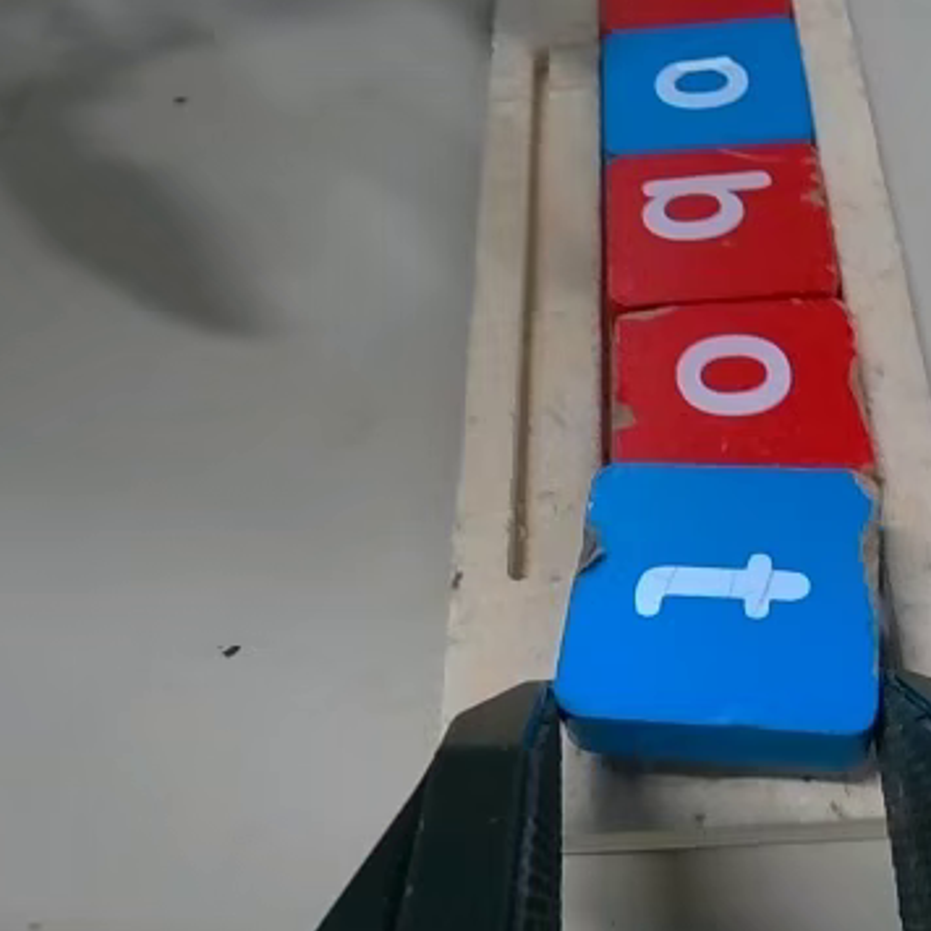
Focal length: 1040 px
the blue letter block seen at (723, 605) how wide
approx. 2.8 cm

